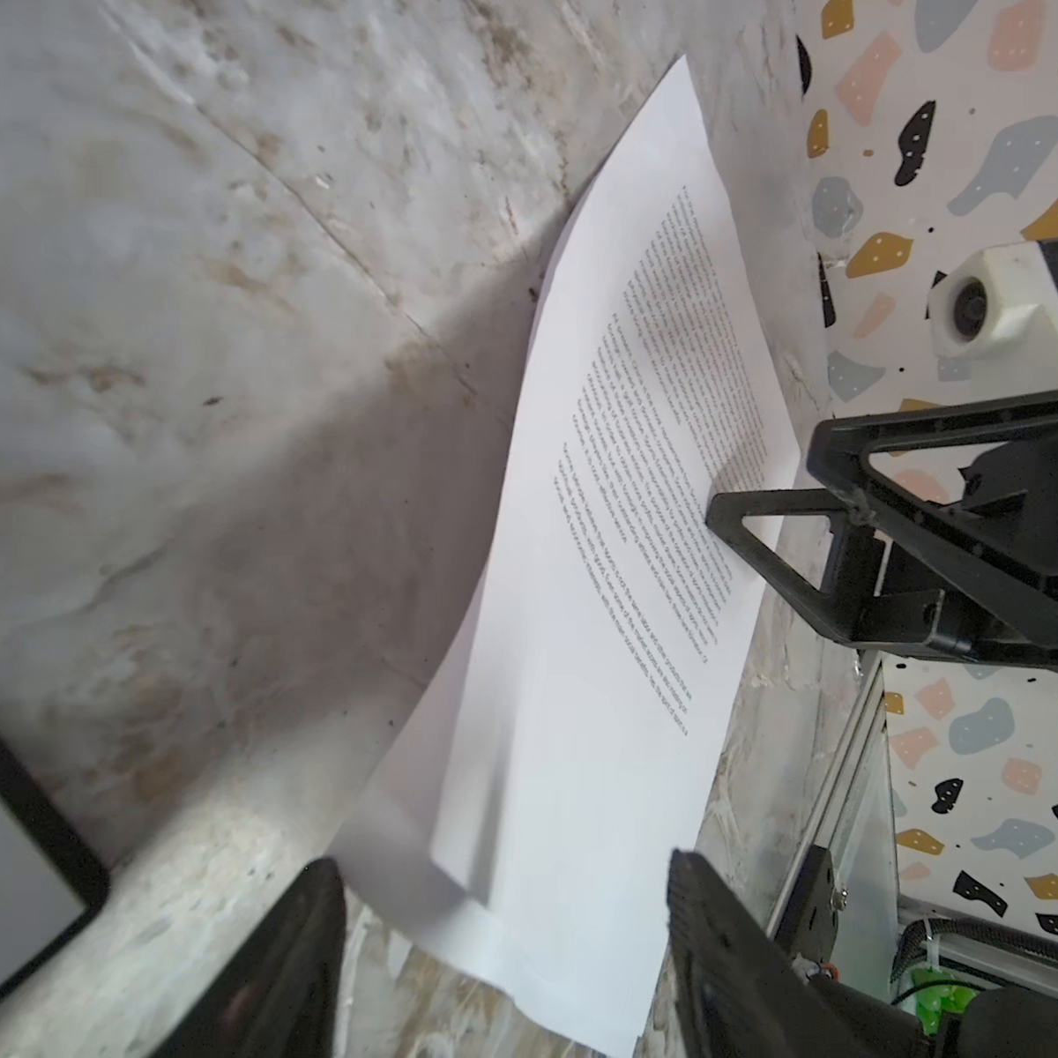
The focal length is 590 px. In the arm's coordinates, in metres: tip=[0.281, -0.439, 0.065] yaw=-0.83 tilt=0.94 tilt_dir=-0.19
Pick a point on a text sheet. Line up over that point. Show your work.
Text sheet: pixel (589, 642)
Where the gripper would land: (325, 814)
Gap right in the image ~ 0.097 m
Gap up in the image ~ 0.028 m
Image right, in the arm's axes = (cos(yaw), sin(yaw)) = (cos(-0.83), sin(-0.83)) = (0.675, -0.738)
Image up, in the arm's axes = (-sin(yaw), cos(yaw)) = (0.738, 0.675)
Move = gap right * image right + gap up * image up = 0.097 * (0.675, -0.738) + 0.028 * (0.738, 0.675) = (0.086, -0.053) m
New position = tip + move = (0.281, -0.439) + (0.086, -0.053) = (0.367, -0.492) m
Length of the move = sqrt(0.086**2 + (-0.053)**2) = 0.101 m
Lined up before the move (within 0.02 m)? 0.101 >= 0.02, so no
